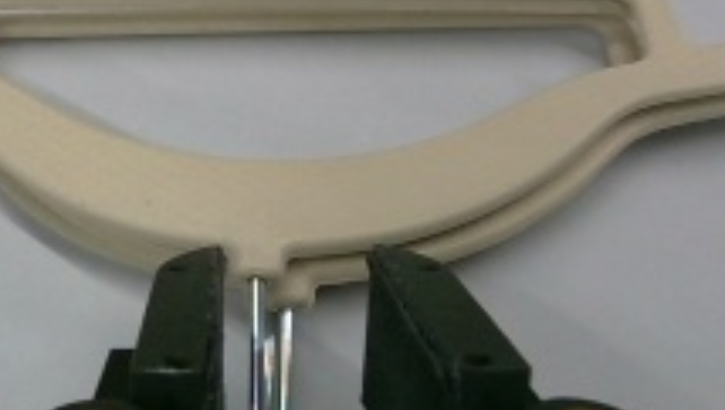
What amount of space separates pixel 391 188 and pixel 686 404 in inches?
2.34

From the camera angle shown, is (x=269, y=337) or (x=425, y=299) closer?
(x=425, y=299)

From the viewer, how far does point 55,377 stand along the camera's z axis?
120mm

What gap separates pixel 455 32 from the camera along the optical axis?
17.2 cm

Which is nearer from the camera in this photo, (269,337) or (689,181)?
(269,337)

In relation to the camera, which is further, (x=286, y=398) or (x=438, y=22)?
(x=438, y=22)

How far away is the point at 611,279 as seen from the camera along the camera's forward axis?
0.457 feet

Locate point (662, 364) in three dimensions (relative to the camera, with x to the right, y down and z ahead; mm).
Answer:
(49, 27, 131)

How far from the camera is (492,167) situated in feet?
0.463

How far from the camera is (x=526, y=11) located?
0.569ft

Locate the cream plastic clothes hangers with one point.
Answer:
(289,177)

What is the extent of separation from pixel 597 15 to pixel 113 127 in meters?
0.108

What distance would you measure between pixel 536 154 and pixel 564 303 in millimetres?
28

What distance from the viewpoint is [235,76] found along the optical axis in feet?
0.530

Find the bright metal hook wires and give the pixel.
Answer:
(265, 401)

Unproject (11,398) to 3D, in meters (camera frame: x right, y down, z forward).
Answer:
(-0.060, 0.033, 0.117)

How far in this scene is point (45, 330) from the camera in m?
0.125

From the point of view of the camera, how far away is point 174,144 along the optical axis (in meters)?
0.150

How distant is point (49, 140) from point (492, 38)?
0.098 m
